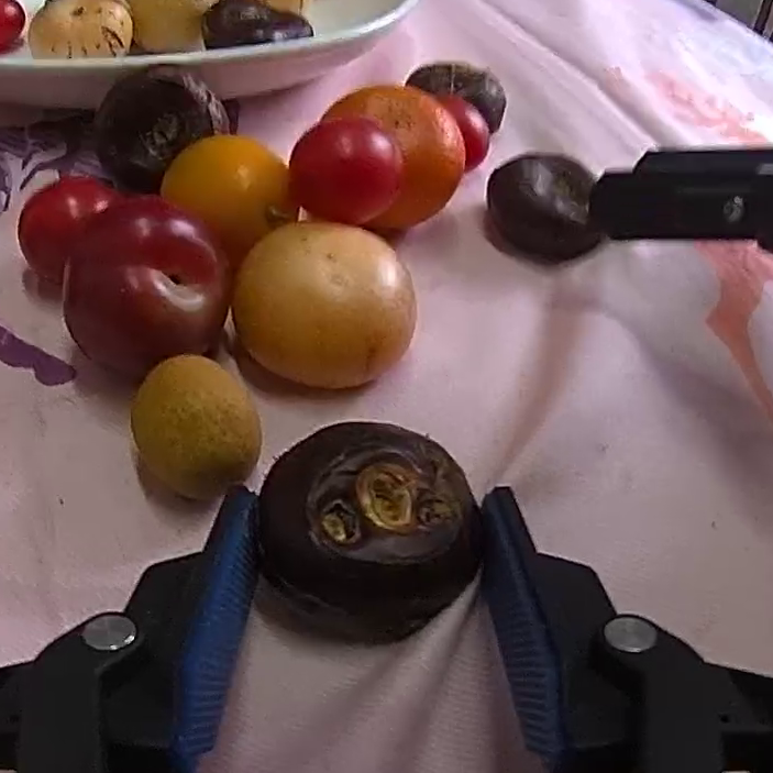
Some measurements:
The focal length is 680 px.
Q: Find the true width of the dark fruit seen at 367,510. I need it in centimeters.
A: Approximately 3.7 cm.
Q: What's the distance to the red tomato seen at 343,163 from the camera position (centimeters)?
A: I'd say 15.9 cm.
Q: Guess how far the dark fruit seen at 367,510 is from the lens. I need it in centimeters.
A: It's roughly 11.1 cm from the lens.
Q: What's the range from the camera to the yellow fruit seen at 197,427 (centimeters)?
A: 12.5 cm.
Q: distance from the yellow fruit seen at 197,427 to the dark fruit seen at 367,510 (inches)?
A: 1.5 in
